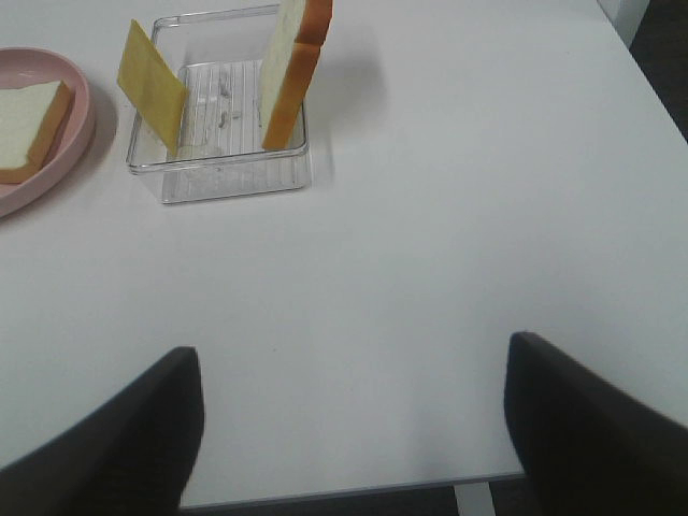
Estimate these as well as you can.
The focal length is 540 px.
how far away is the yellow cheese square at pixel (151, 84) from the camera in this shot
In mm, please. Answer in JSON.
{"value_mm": 442}
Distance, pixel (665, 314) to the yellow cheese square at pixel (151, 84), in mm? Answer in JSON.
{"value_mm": 415}
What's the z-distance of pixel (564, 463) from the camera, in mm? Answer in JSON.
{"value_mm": 94}
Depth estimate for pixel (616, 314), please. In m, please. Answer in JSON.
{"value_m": 0.353}
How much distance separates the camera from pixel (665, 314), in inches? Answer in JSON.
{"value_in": 13.8}
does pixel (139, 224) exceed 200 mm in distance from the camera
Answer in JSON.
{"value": true}
